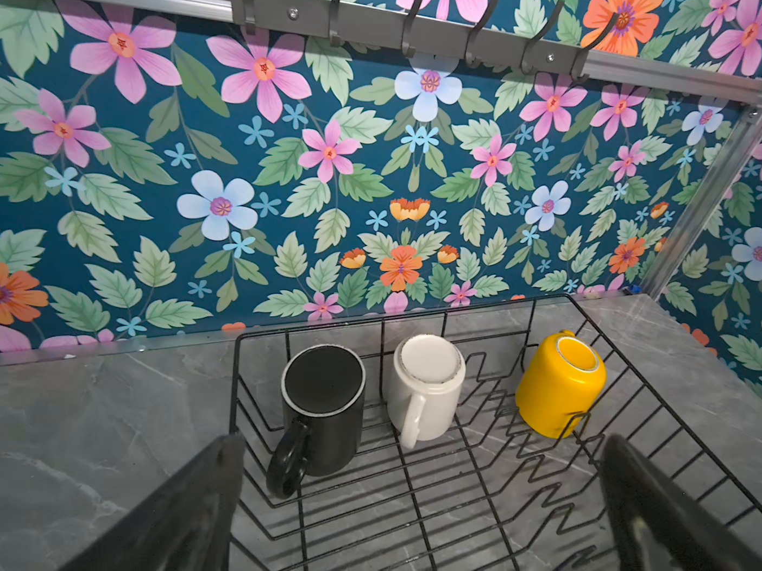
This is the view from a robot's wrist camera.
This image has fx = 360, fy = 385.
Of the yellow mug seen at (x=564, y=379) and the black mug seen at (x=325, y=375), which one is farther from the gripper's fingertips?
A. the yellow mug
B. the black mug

A

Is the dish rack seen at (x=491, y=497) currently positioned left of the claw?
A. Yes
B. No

B

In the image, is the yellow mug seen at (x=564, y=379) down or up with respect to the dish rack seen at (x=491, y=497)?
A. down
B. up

B

